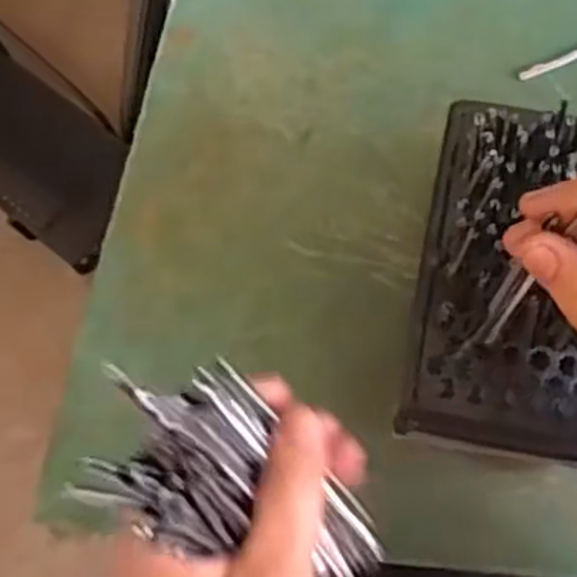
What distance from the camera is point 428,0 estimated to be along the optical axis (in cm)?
50.4

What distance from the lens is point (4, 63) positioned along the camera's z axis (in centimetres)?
116.9

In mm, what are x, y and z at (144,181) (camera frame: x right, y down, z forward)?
(-76, -60, 487)

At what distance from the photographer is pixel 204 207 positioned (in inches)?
18.84

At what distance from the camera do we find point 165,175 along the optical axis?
485 mm

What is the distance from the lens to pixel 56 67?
115.3 centimetres

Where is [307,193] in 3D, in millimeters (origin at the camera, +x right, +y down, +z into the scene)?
(11, -53, 475)

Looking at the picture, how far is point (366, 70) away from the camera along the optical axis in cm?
49.7

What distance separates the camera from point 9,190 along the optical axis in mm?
1165

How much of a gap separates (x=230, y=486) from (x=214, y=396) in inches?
1.16

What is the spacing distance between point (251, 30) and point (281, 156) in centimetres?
8.6

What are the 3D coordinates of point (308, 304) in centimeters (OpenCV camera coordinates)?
(1.1, 0.6, 45.6)

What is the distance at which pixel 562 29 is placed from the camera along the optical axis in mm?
488

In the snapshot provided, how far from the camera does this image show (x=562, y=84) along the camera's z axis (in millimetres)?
478

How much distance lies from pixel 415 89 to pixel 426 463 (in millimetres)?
207
